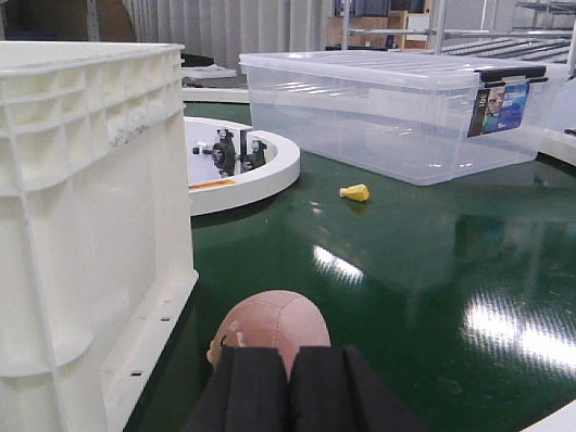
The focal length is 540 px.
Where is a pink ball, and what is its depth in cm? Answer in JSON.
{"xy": [272, 319], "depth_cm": 34.9}
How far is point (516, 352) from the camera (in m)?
0.435
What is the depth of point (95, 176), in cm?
31.5
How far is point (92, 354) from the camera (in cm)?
28.9
